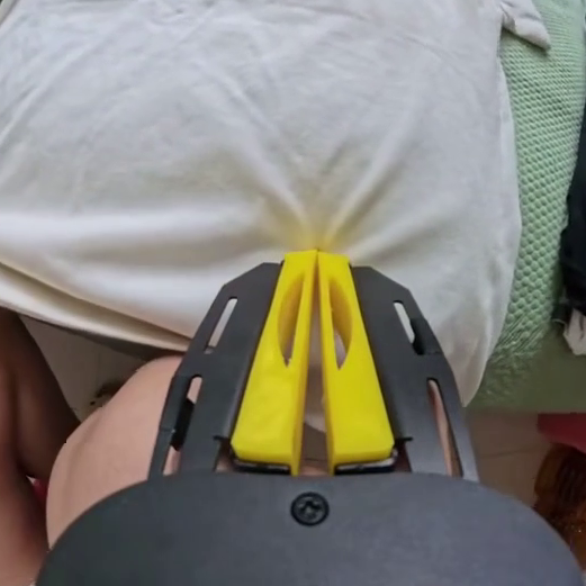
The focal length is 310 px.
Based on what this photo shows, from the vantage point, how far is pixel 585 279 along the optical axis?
13.9 cm

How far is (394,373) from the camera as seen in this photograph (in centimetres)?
7.4

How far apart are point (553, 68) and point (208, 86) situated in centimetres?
29.0

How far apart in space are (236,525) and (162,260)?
138mm

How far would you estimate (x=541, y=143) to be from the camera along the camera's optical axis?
16.3 centimetres

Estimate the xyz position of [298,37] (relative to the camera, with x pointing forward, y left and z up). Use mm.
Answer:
(158, 0, 160)

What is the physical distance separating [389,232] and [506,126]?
0.401 feet

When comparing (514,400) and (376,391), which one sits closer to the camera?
(376,391)

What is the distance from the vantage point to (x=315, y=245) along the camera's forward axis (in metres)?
0.156

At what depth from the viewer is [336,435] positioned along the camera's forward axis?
64mm

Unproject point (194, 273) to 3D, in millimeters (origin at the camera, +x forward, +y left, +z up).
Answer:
(157, 51, 9)

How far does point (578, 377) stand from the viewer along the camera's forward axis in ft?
0.619

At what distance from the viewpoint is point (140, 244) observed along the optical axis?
6.08 inches

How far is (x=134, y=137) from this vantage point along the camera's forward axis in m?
0.152

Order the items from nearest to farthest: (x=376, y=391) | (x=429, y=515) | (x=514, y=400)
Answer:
(x=429, y=515)
(x=376, y=391)
(x=514, y=400)

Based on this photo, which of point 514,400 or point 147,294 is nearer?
point 147,294

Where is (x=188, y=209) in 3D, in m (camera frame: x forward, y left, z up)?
(0.155, 0.055, 0.042)

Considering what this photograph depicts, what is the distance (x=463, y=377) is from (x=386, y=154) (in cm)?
14.0

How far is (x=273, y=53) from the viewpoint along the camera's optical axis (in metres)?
0.157

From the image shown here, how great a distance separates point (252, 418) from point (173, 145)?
0.488 ft

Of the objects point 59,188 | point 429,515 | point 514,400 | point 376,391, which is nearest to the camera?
point 429,515

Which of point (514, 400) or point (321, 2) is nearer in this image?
point (321, 2)

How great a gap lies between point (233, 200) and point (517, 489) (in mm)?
1031
